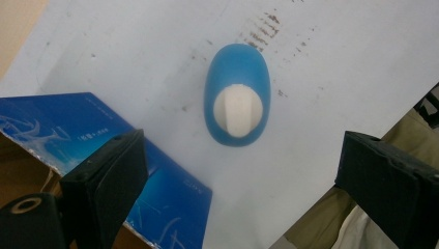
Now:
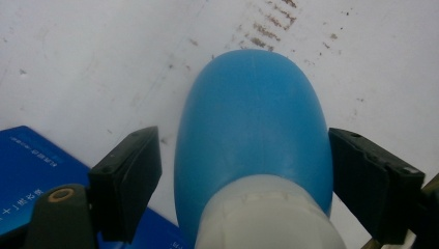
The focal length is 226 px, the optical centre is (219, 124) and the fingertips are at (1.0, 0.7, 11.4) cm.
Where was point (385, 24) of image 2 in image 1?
[338, 38]
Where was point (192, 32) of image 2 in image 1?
[209, 35]
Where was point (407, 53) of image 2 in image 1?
[352, 58]
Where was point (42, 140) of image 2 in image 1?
[101, 103]
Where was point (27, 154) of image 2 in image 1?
[95, 109]
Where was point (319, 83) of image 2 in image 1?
[293, 75]
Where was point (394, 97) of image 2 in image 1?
[344, 87]
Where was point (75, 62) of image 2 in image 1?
[128, 51]
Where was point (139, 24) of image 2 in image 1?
[174, 28]
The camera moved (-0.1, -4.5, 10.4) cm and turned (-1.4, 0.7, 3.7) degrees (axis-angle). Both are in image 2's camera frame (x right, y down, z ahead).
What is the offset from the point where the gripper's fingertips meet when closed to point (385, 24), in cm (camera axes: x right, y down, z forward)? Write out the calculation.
Match in image 1: (338, 38)
Lens distortion: small
With the camera's turn undone = (338, 38) rotated by (1.4, -0.7, -3.7) degrees = (330, 25)
Parallax in x = 330 − 385 = -55 px
Pixels from centre = 330 − 219 = 111 px
Depth = (focal length × move right − pixels from centre × move ahead) ÷ parallax = (226 × (-0.1) − 111 × 10.4) ÷ (-55) = (-22.6 − 1154.4) ÷ (-55) = -1177 ÷ (-55) = 21.4 cm
Right of the camera ≈ 16.0 cm
Down from the camera ≈ -9.6 cm
From the fingertips = (right, down, depth) − fingertips = (16.0, -9.6, 21.4) − (1.0, 0.7, 11.4) = (15.0, -10.3, 10.0) cm
Would the fingertips close on that exact spot? no
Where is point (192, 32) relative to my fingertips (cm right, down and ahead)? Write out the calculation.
Match in image 1: (209, 35)
Lens distortion: small
With the camera's turn undone = (209, 35) rotated by (1.4, -0.7, -3.7) degrees = (200, 29)
Parallax in x = 200 − 192 = 8 px, too small to triangulate
Depth ≈ 21.3 cm
Right of the camera = (x − centre x) × depth ÷ focal length = (192 − 219) × 21.3 ÷ 226 = -2.5 cm
Down from the camera = (y − centre y) × depth ÷ focal length = (32 − 124) × 21.3 ÷ 226 = -8.7 cm
From the fingertips = (right, down, depth) − fingertips = (-2.5, -8.7, 21.3) − (1.0, 0.7, 11.4) = (-3.5, -9.4, 9.9) cm
Would the fingertips close on that exact spot? no
